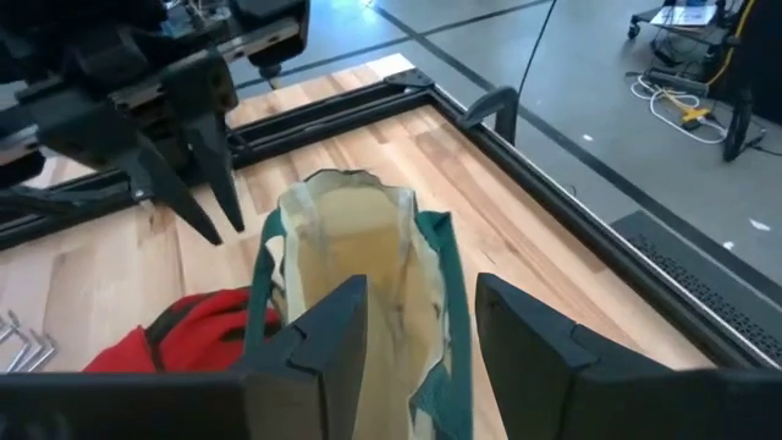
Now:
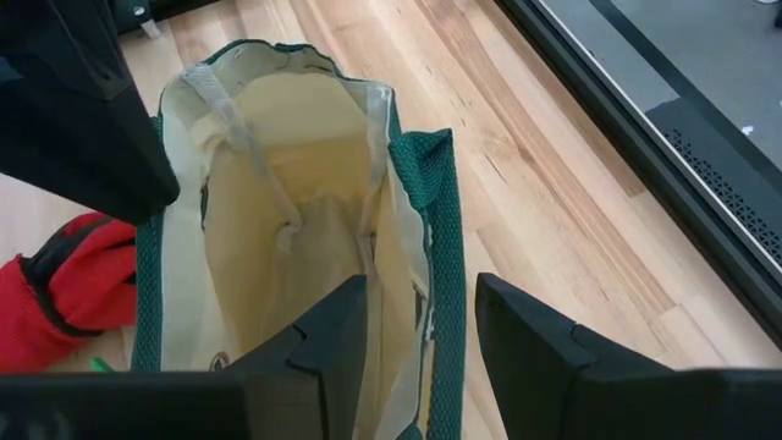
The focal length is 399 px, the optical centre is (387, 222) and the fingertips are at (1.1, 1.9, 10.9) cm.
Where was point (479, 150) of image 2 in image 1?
[476, 247]
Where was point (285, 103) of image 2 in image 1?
[347, 204]
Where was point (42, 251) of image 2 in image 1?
[155, 322]
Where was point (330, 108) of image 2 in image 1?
[373, 208]
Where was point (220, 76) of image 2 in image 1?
[310, 189]
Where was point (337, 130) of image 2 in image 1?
[378, 222]
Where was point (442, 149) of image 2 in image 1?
[446, 223]
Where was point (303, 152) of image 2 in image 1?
[354, 239]
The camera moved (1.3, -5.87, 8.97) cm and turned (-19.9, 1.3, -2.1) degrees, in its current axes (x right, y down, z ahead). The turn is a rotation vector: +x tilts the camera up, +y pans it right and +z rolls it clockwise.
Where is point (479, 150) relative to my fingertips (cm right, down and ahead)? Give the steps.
In image 1: (476, 247)
Lens distortion: small
Corrected for the turn = (476, 247) rotated by (19.9, -1.3, 2.1) degrees = (471, 109)
Parallax in y = 109 - 150 = -41 px
Pixels from centre = 109 - 222 = -113 px
Depth = (focal length × move down - pixels from centre × move ahead) / parallax = (399 × (-5.87) - (-113) × 8.97) / (-41) = (-2342.13 - (-1013.61)) / (-41) = -1328.52 / (-41) = 32.4 cm
Right of the camera = (x - centre x) × depth / focal length = (479 - 387) × 32.4 / 399 = 7.5 cm
Down from the camera = (y - centre y) × depth / focal length = (150 - 222) × 32.4 / 399 = -5.8 cm
From the fingertips = (right, down, depth) - fingertips = (7.5, -5.8, 32.4) - (1.1, 1.9, 10.9) = (6.4, -7.7, 21.5) cm
Between the fingers? no
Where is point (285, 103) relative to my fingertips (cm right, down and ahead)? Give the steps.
In image 1: (347, 204)
Lens distortion: small
Corrected for the turn = (347, 204) rotated by (19.9, -1.3, 2.1) degrees = (338, 55)
Parallax in x = 338 - 285 = 53 px
Pixels from centre = 338 - 387 = -49 px
Depth = (focal length × move right - pixels from centre × move ahead) / parallax = (399 × 1.3 - (-49) × 8.97) / 53 = (518.7 - (-439.53)) / 53 = 958.23 / 53 = 18.1 cm
Right of the camera = (x - centre x) × depth / focal length = (285 - 387) × 18.1 / 399 = -4.6 cm
Down from the camera = (y - centre y) × depth / focal length = (103 - 222) × 18.1 / 399 = -5.4 cm
From the fingertips = (right, down, depth) - fingertips = (-4.6, -5.4, 18.1) - (1.1, 1.9, 10.9) = (-5.7, -7.3, 7.2) cm
Between the fingers? no
